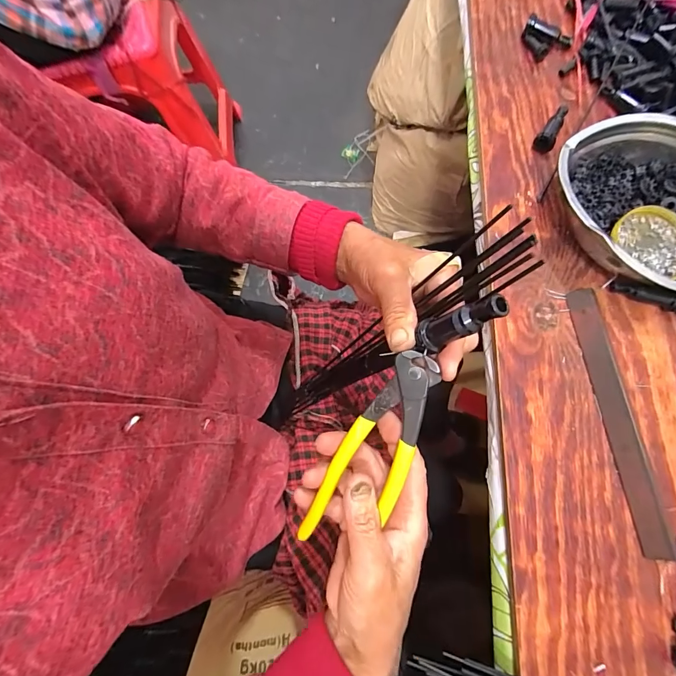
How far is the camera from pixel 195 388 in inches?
11.42

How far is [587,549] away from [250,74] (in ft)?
6.281

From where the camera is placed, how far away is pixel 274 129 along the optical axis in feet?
5.351

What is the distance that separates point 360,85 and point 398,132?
0.755 m

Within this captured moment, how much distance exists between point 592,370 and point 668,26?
0.473 m

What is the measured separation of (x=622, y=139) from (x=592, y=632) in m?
0.510

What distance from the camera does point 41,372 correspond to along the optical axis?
175 mm

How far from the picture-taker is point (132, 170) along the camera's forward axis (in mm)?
282

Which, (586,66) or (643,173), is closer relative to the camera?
(643,173)

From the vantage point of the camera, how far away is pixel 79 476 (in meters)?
0.191

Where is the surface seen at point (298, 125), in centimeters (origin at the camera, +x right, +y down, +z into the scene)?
(-16.6, -93.2, 163.2)

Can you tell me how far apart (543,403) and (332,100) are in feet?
5.381

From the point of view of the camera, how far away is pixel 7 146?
0.178 m

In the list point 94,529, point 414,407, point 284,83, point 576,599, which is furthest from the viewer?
point 284,83

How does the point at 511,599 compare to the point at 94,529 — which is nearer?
the point at 94,529

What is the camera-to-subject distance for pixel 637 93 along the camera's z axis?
45.0 cm

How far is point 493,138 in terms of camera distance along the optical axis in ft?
1.513

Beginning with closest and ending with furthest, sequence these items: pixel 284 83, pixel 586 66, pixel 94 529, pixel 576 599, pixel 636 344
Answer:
pixel 94 529 < pixel 576 599 < pixel 636 344 < pixel 586 66 < pixel 284 83

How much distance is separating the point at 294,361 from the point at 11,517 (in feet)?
1.261

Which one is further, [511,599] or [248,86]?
[248,86]

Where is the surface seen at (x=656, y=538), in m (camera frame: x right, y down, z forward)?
(0.305, 0.191, 0.339)

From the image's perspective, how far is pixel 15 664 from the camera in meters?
0.164

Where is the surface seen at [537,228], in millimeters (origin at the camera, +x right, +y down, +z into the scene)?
(238, -130, 423)
